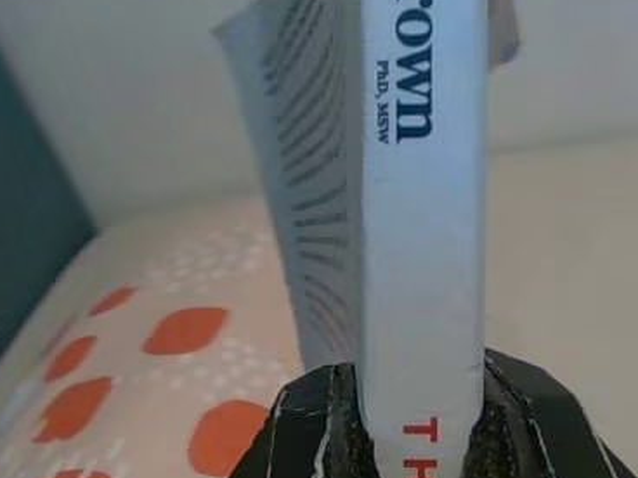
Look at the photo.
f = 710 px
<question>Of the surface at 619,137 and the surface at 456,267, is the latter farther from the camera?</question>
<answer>no</answer>
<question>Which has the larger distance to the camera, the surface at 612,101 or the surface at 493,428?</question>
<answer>surface at 612,101</answer>
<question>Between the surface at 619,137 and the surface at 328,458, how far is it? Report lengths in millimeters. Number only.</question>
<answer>952</answer>
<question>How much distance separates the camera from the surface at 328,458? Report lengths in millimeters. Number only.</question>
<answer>70</answer>
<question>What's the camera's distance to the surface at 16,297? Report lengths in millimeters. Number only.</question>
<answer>943</answer>
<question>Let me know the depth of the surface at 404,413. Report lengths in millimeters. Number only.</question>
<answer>75</answer>
